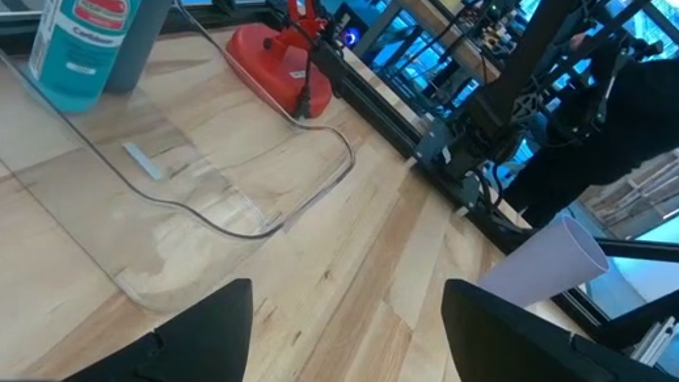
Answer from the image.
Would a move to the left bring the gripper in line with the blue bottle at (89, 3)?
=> yes
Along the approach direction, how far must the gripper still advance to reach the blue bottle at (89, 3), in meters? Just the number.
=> 0.194
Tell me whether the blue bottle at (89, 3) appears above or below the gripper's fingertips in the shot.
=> above
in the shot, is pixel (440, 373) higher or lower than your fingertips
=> lower
